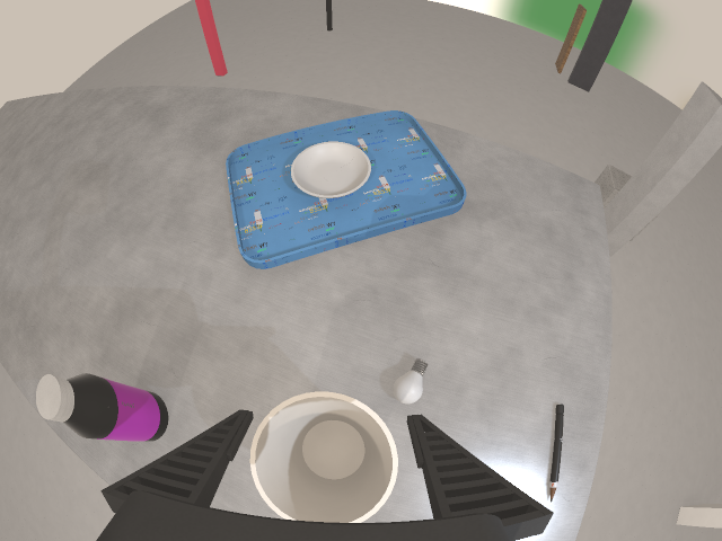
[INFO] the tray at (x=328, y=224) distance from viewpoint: 0.33 meters
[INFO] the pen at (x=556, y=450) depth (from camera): 0.23 meters
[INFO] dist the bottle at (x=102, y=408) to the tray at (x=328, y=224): 0.27 meters
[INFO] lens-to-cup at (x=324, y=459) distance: 0.23 meters
